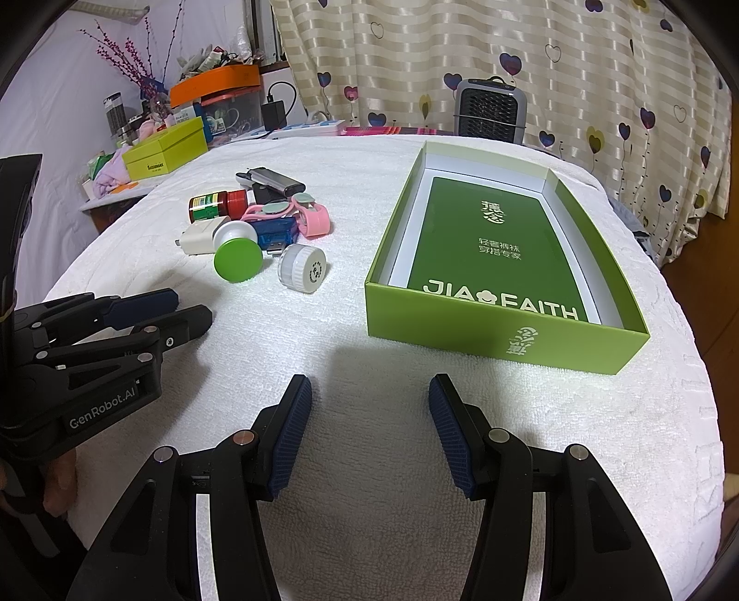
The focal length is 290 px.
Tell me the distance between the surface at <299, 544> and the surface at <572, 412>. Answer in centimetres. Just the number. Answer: 13.3
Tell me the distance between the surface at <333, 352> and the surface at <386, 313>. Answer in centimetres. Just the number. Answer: 3.4
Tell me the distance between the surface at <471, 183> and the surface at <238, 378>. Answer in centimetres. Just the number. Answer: 27.5
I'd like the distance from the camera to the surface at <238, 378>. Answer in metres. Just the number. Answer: 0.129
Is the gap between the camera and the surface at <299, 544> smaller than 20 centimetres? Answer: Yes.
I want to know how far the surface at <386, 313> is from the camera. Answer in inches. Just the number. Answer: 4.9
